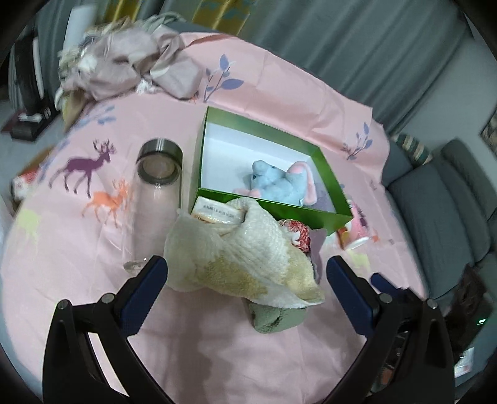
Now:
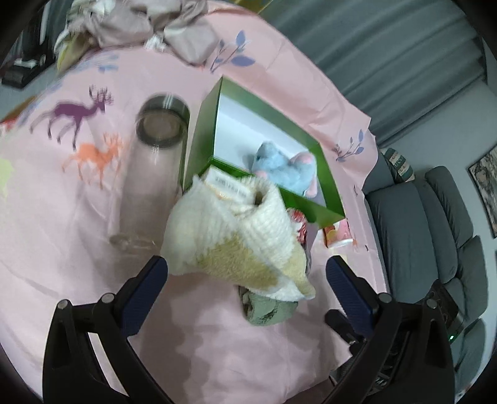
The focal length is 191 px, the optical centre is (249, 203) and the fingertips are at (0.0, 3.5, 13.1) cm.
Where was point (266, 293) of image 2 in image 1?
[264, 302]
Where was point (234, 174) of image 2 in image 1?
[224, 198]
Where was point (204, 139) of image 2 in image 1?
[197, 171]
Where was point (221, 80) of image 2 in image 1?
[207, 111]
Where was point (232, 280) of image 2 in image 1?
[227, 292]
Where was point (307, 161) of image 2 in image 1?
[298, 170]
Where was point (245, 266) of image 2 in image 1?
[234, 278]
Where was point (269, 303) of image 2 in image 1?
[272, 311]
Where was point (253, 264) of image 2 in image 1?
[241, 276]
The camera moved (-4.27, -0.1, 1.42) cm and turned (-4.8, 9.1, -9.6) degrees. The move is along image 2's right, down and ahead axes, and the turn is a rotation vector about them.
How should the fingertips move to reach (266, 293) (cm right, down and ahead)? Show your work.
Match in image 1: (264, 302)
Lens distortion: noticeable, but triangulation still works here
With the camera's turn undone = (264, 302) rotated by (4.8, -9.1, 9.6) degrees = (219, 282)
Shift in x = 219 - 266 = -47 px
Pixels from centre = 219 - 249 = -30 px
Depth = (focal length * move right - pixels from centre * move ahead) / shift = (191 * (-4.27) - (-30) * 1.42) / (-47) = (-815.57 - (-42.6)) / (-47) = -772.97 / (-47) = 16.4 cm
Right of the camera ≈ 1.6 cm
Down from the camera ≈ 8.5 cm
From the fingertips = (right, down, depth) - fingertips = (1.6, 8.5, 16.4) - (0.0, 3.5, 13.1) = (1.6, 5.0, 3.3) cm
Between the fingers? no
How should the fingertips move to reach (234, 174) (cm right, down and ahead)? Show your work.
Match in image 1: (224, 198)
Lens distortion: small
With the camera's turn undone = (224, 198) rotated by (4.8, -9.1, 9.6) degrees = (195, 175)
Shift in x = 195 - 234 = -39 px
Pixels from centre = 195 - 249 = -54 px
Depth = (focal length * move right - pixels from centre * move ahead) / shift = (191 * (-4.27) - (-54) * 1.42) / (-39) = (-815.57 - (-76.68)) / (-39) = -738.89 / (-39) = 18.9 cm
Right of the camera = (x - centre x) * depth / focal length = (234 - 249) * 18.9 / 191 = -1.5 cm
Down from the camera = (y - centre y) * depth / focal length = (174 - 203) * 18.9 / 191 = -2.9 cm
From the fingertips = (right, down, depth) - fingertips = (-1.5, -2.9, 18.9) - (0.0, 3.5, 13.1) = (-1.5, -6.4, 5.8) cm
Between the fingers? no
